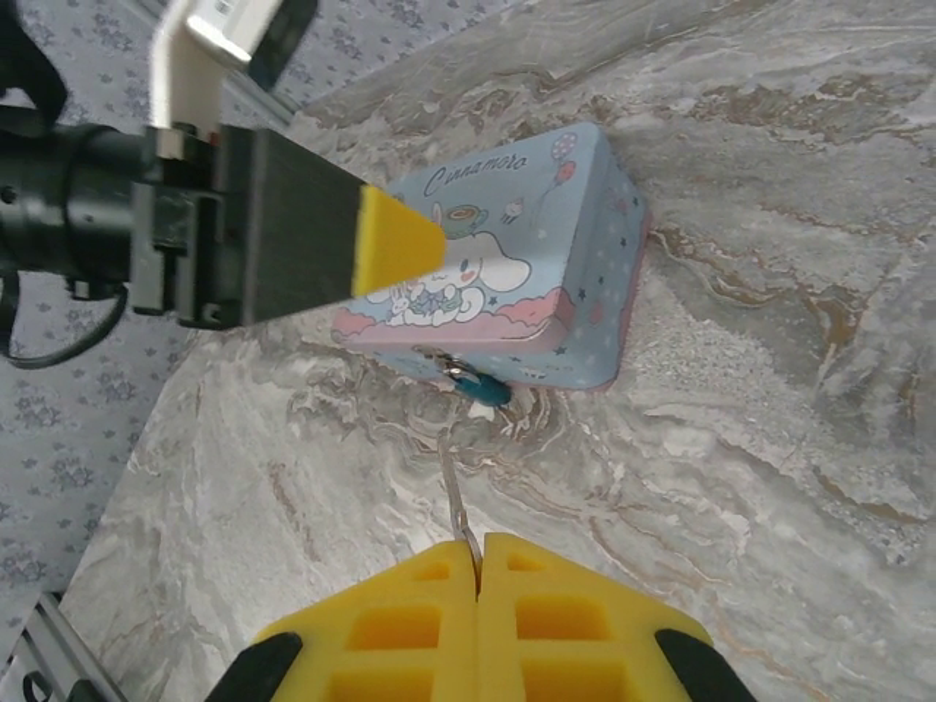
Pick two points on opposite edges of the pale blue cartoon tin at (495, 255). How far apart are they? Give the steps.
Real size ≈ 13.2 cm
Edges: (471, 369), (520, 141)
Size in pixels = √((520 − 471)² + (369 − 141)²) = 233 px
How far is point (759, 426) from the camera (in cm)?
25.7
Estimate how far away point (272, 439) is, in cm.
50.5
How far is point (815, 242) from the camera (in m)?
0.28
